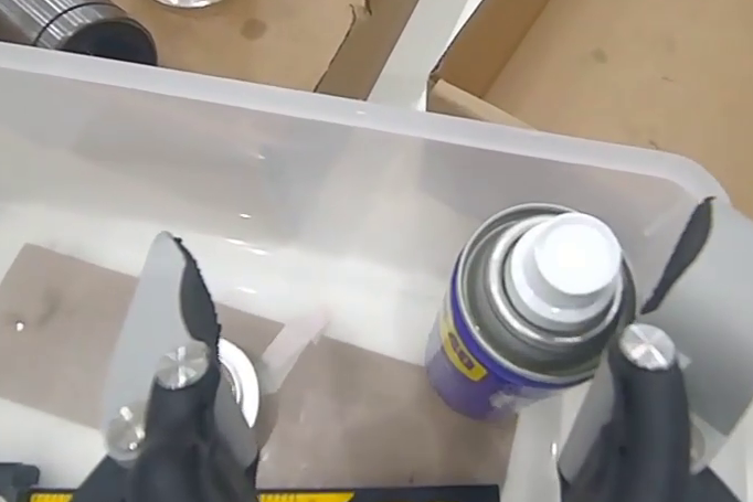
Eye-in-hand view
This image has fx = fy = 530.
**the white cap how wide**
2.5 centimetres

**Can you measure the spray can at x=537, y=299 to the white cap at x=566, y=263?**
1.2 centimetres

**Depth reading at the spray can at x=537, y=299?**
11.0 centimetres

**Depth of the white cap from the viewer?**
10.2 centimetres

